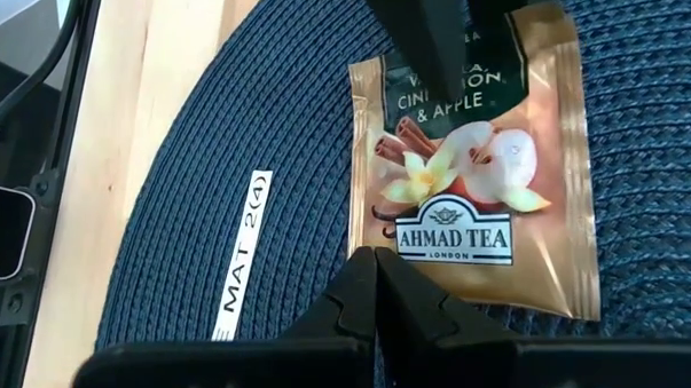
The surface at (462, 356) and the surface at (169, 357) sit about 3.5 cm from each other.
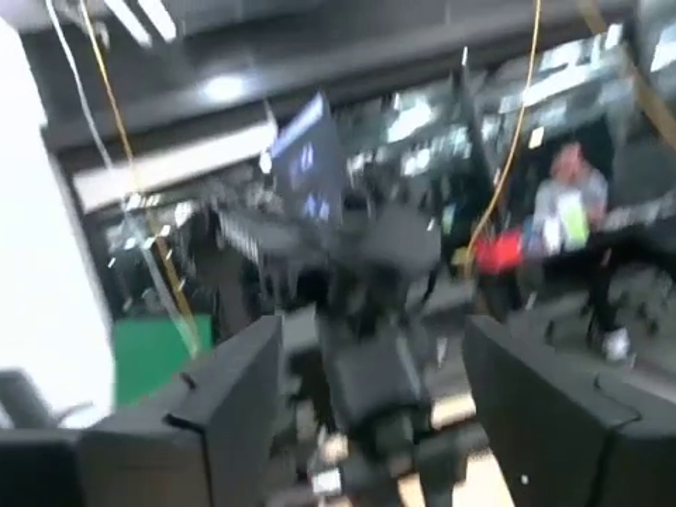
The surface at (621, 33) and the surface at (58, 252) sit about 501.1 cm from each other.
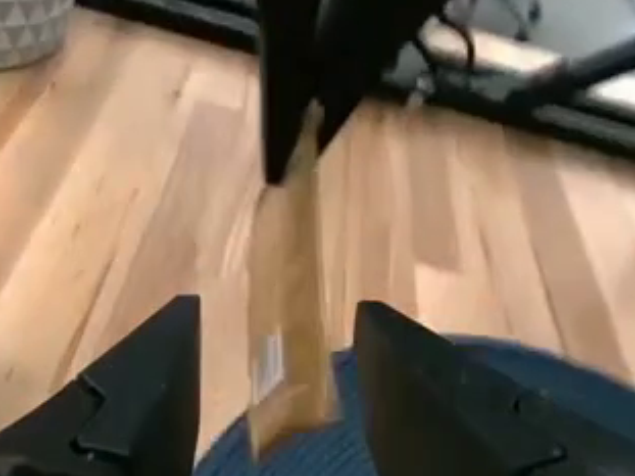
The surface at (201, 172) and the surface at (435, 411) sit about 36.7 cm from each other.
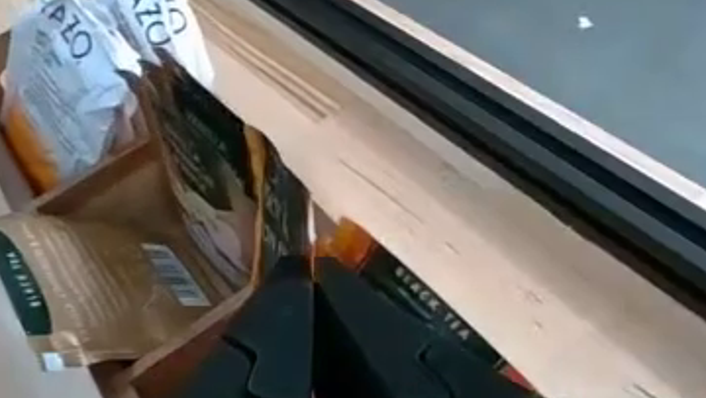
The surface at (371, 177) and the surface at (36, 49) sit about 13.9 cm from each other.
